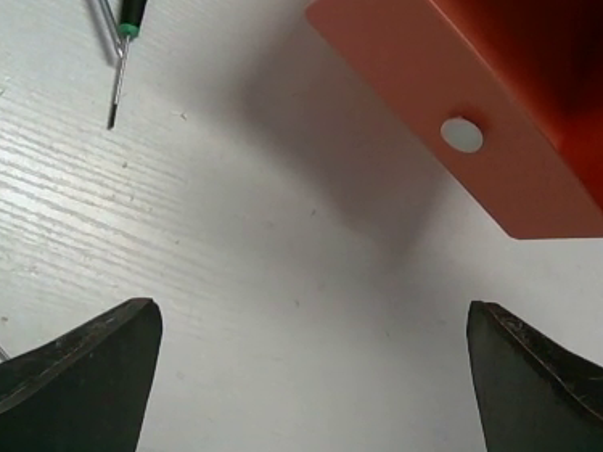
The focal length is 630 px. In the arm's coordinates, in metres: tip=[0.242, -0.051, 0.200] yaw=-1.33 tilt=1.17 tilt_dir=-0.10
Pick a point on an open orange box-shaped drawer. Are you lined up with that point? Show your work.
Open orange box-shaped drawer: at (523, 198)
Spot straight below the gripper: (81, 330)
Gap right in the image ≈ 0.186 m
Gap up in the image ≈ 0.070 m
Image right, in the arm's axes = (cos(yaw), sin(yaw)) = (cos(-1.33), sin(-1.33)) = (0.238, -0.971)
Image up, in the arm's axes = (-sin(yaw), cos(yaw)) = (0.971, 0.238)
Move = gap right · image right + gap up · image up = 0.186 · (0.238, -0.971) + 0.070 · (0.971, 0.238) = (0.112, -0.164) m
New position = tip + move = (0.242, -0.051) + (0.112, -0.164) = (0.354, -0.215) m
Length of the move = √(0.112² + (-0.164)²) = 0.199 m
Lined up (within 0.02 m)? 0.199 ≥ 0.02, so no
